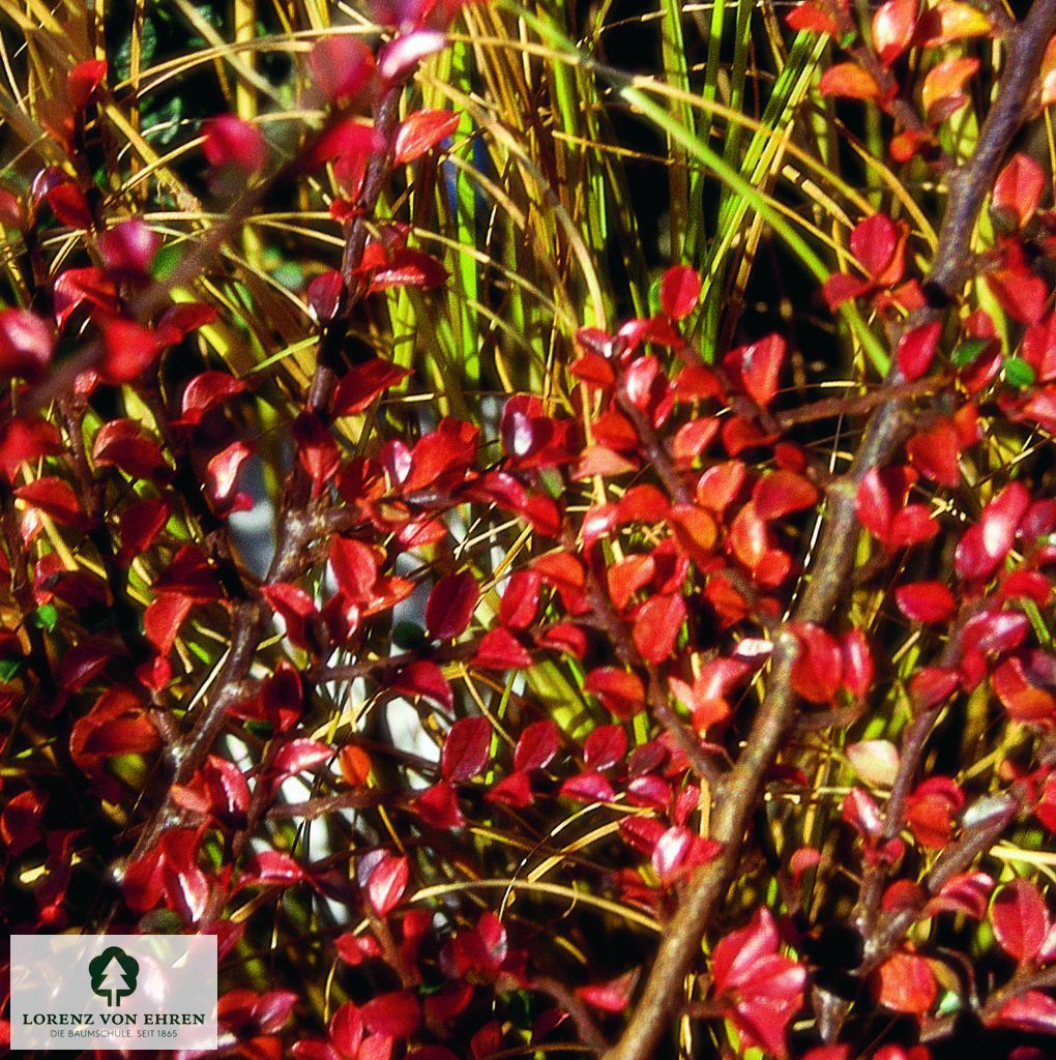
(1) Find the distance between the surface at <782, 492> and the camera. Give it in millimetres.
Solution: 195 millimetres or so.
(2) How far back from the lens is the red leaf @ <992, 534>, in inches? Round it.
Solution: Somewhere near 8 inches.
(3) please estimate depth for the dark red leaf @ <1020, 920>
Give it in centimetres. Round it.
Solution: It's 20 centimetres away.
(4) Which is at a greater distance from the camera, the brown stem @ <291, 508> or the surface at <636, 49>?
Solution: The surface at <636, 49> lies farther out.
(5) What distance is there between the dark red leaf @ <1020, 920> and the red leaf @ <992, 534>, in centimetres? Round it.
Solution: Around 5 centimetres, point to point.
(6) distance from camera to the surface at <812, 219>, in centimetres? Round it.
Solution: Roughly 25 centimetres.
